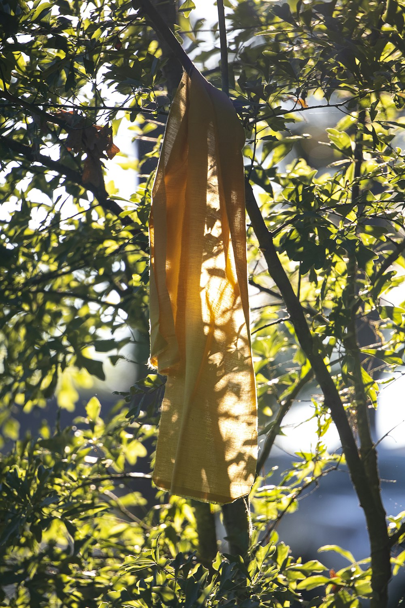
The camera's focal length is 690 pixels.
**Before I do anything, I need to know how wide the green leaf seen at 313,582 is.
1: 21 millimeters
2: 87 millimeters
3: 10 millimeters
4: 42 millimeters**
1

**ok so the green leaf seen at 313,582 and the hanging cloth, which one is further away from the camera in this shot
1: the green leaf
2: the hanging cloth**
1

